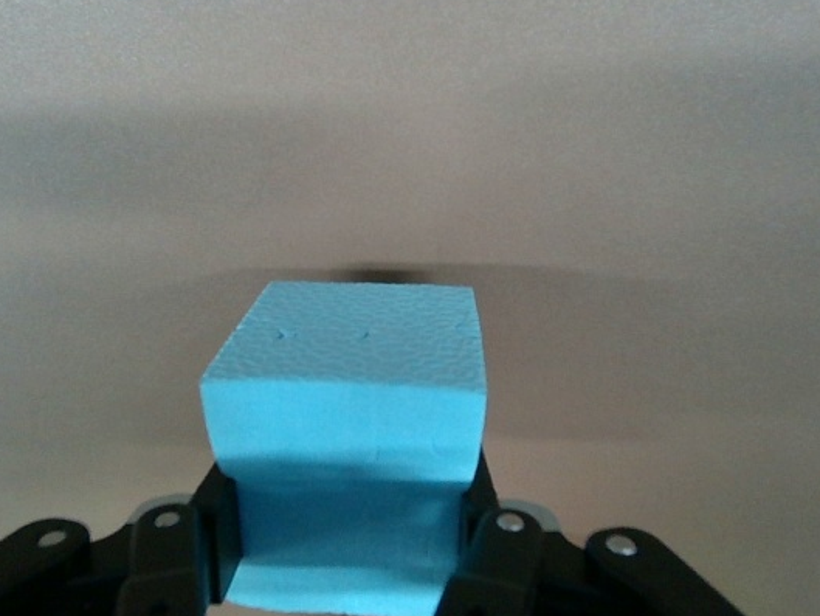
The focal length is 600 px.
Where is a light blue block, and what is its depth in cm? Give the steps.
Location: (344, 393)
Edge pixels: (212, 443), (478, 454)
Apparent size = sqrt((478 - 212)^2 + (454 - 443)^2) = 266 px
Physical size: about 5.6 cm
Depth = focal length * physical size / apparent size = 600 * 5.6 / 266 = 12.6 cm
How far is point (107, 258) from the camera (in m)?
0.208
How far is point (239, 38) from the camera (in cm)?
17.9
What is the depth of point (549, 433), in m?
0.220
